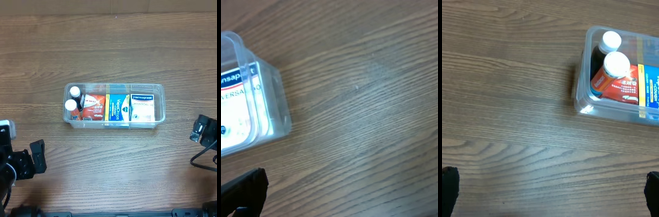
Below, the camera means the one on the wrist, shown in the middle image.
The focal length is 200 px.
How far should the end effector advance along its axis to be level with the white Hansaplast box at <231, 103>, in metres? 0.169 metres
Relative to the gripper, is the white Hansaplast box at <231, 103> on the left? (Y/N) Y
